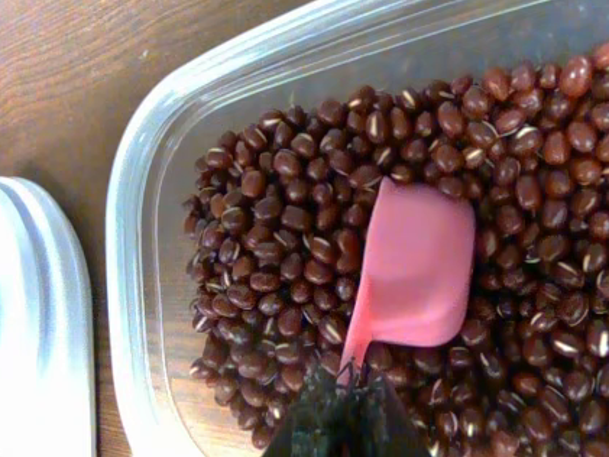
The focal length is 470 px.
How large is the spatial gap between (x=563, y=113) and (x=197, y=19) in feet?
0.610

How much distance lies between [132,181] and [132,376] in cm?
5.3

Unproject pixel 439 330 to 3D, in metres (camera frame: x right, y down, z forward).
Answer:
(0.031, 0.023, 0.105)

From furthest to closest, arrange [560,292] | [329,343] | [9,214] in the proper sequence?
[9,214]
[329,343]
[560,292]

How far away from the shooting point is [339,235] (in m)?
0.119

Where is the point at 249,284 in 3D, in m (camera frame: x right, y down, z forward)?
(-0.015, 0.015, 0.132)

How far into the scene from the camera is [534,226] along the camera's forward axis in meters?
0.101

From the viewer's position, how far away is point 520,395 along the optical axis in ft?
0.339

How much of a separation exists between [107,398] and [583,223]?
256 millimetres

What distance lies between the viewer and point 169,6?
242 millimetres

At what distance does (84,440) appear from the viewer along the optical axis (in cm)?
26.0

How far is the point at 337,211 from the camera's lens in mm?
121

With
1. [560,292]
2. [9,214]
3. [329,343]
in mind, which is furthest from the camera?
[9,214]

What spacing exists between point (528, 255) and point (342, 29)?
6.4 centimetres

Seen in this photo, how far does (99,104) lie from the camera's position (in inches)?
10.90

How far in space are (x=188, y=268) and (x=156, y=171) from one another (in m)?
0.031

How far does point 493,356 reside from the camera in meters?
0.106

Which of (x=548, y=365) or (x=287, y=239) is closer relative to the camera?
(x=548, y=365)

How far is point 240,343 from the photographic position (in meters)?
0.134

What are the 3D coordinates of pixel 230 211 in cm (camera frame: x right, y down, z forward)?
(-2.0, -0.5, 13.4)

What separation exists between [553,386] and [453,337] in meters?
0.024

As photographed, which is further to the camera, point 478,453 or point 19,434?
point 19,434

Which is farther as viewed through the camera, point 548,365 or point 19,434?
point 19,434
